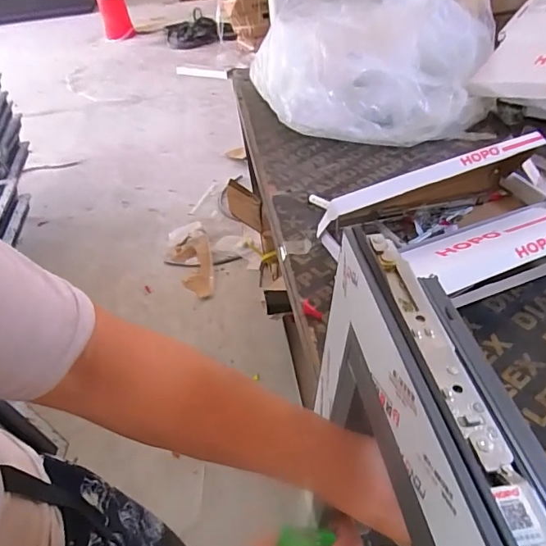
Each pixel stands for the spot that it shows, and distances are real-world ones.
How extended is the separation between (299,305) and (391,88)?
764mm

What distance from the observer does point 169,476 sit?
1454 millimetres

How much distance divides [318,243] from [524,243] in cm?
35.8

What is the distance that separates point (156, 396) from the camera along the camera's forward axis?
11.38 inches

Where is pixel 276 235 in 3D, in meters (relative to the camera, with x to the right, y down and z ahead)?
(0.010, -0.070, 0.985)

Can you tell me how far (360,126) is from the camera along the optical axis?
1.188 m

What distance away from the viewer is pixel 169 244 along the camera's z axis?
2449 mm

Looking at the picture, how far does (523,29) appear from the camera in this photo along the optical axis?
4.199ft

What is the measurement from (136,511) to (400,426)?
0.507 metres

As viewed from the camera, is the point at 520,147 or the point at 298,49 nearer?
the point at 520,147

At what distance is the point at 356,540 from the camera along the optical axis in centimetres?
36.2

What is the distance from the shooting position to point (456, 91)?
4.034ft

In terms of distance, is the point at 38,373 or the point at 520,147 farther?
the point at 520,147

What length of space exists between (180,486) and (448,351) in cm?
144.0

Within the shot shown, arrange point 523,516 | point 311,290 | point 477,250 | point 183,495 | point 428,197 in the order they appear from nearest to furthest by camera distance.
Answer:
point 523,516 → point 477,250 → point 311,290 → point 428,197 → point 183,495

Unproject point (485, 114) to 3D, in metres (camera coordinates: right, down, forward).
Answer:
(0.561, -0.404, 1.267)

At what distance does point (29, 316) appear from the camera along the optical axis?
0.837 ft

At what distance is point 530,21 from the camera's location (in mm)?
1280

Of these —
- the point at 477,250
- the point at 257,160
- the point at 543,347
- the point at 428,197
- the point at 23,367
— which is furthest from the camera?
the point at 257,160

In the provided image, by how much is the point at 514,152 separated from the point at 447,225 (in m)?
0.161

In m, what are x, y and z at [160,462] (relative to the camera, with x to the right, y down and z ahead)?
(-0.379, 0.642, 1.484)

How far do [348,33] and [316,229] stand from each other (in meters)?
0.661

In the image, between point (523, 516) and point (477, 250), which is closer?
point (523, 516)
